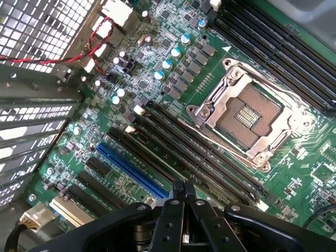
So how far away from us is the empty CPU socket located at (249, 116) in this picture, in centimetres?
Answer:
About 19.9 centimetres
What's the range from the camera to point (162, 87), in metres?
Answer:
About 0.207 metres
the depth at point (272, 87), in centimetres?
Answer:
About 19.4 centimetres
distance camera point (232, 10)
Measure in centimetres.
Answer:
About 18.6 centimetres
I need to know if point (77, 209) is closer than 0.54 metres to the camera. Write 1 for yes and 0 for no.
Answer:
1
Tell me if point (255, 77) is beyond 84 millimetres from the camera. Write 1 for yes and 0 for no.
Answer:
1
